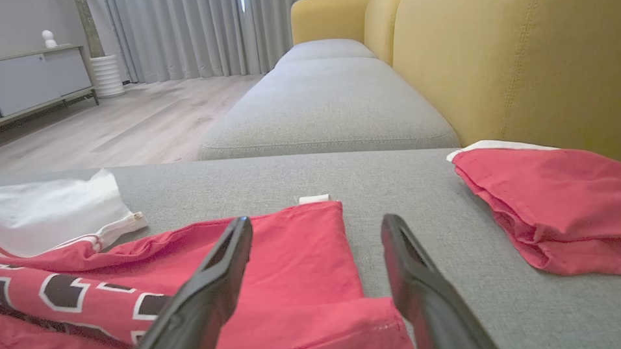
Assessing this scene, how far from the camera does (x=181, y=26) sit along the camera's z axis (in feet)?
11.539

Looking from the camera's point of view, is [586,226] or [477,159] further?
[477,159]

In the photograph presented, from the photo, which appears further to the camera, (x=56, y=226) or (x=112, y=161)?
(x=112, y=161)

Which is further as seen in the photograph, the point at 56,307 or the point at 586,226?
the point at 586,226

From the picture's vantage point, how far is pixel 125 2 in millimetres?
3436

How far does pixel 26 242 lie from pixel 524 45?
66.5cm

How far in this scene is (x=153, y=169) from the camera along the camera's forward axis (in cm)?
45.3

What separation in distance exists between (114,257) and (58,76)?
288.1 cm

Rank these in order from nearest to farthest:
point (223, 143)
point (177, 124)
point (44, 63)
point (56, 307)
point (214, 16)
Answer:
point (56, 307) < point (223, 143) < point (177, 124) < point (44, 63) < point (214, 16)

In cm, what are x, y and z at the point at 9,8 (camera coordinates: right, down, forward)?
(-222.5, -123.6, 235.4)

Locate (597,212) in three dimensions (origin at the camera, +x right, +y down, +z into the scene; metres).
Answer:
(0.213, 0.028, 0.228)

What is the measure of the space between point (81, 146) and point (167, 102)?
970mm

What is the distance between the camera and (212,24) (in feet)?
11.461

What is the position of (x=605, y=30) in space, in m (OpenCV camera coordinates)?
(0.435, -0.214, 0.466)

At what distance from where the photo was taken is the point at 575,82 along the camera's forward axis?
0.503m

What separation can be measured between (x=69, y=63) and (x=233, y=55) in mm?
1575

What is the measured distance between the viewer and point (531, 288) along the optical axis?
210mm

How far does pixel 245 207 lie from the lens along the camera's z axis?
317mm

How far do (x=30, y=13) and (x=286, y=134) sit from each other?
10.245 feet

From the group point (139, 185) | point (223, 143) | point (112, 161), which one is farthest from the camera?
point (112, 161)

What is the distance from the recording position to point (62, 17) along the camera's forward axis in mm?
2874

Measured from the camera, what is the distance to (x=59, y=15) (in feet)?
9.304

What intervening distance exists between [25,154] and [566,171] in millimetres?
2363
